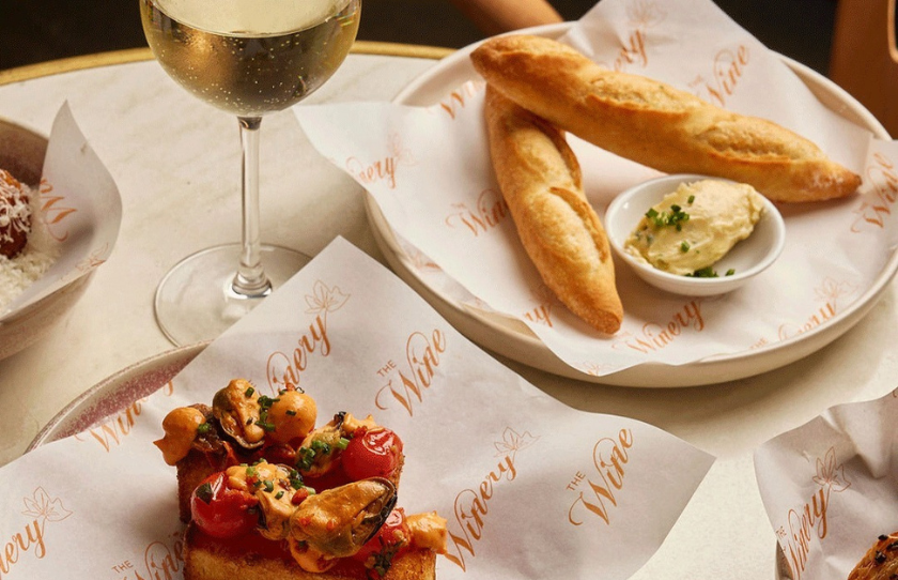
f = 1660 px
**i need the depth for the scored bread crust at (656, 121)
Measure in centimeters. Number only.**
84.5

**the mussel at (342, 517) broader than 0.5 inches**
yes

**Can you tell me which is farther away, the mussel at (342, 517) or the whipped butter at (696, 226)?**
whipped butter

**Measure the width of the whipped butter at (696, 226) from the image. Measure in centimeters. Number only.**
4.7

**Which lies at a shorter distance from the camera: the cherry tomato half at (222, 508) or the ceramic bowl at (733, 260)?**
cherry tomato half

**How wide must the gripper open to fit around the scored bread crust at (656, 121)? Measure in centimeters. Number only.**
4.2

